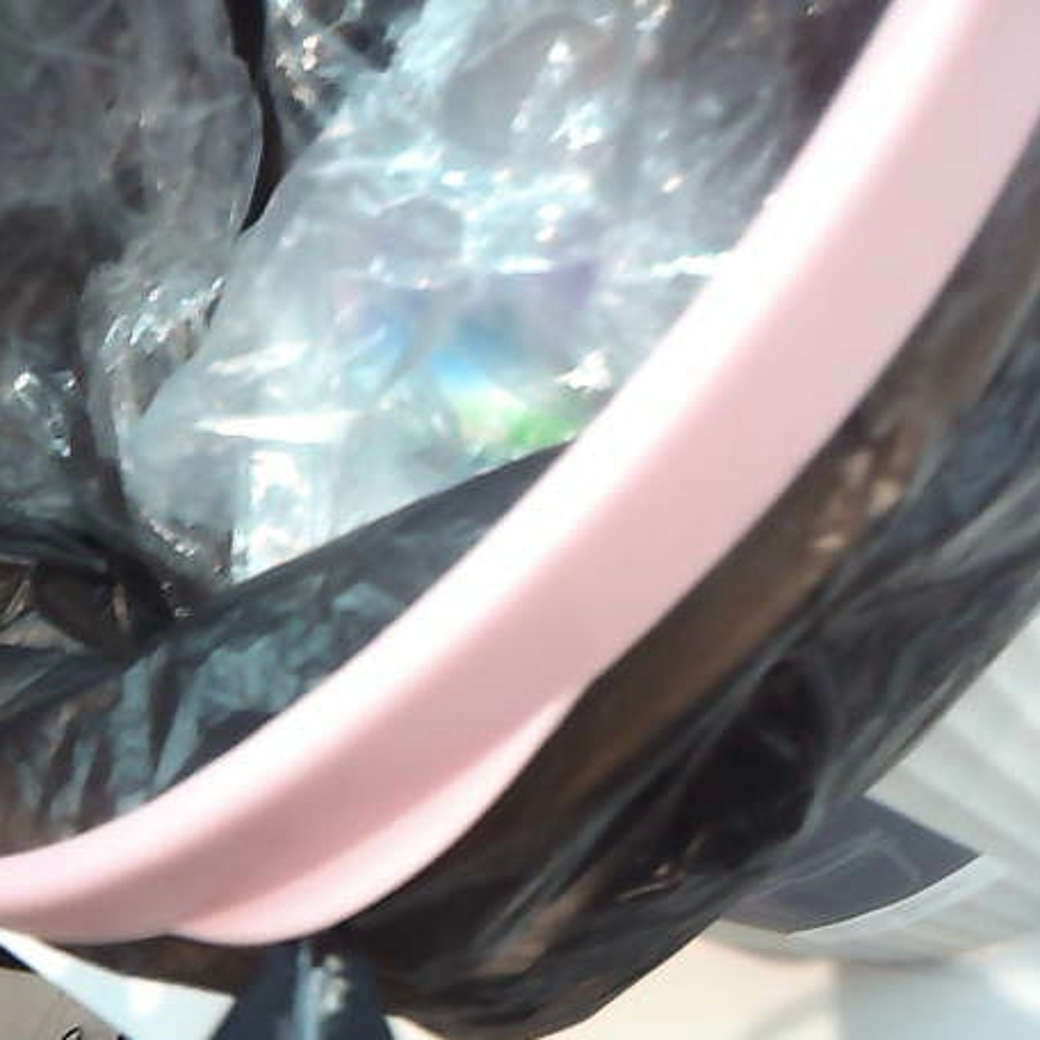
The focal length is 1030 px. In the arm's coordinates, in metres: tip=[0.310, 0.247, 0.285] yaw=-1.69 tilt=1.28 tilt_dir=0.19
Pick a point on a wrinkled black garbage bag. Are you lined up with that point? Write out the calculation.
Wrinkled black garbage bag: pixel (21, 651)
Spot straight below the gripper: (393, 968)
Error right in the picture ≈ -0.085 m
Error up in the picture ≈ 0.062 m
Picture right, in the arm's axes = (cos(yaw), sin(yaw)) = (cos(-1.69), sin(-1.69)) = (-0.119, -0.993)
Picture up, in the arm's axes = (-sin(yaw), cos(yaw)) = (0.993, -0.119)
Move = error right · picture right + error up · picture up = -0.085 · (-0.119, -0.993) + 0.062 · (0.993, -0.119) = (0.072, 0.077) m
Goal = tip + move = (0.310, 0.247) + (0.072, 0.077) = (0.382, 0.324) m
Length of the move = √(0.072² + 0.077²) = 0.105 m
Lined up (within 0.02 m)? 0.105 ≥ 0.02, so no
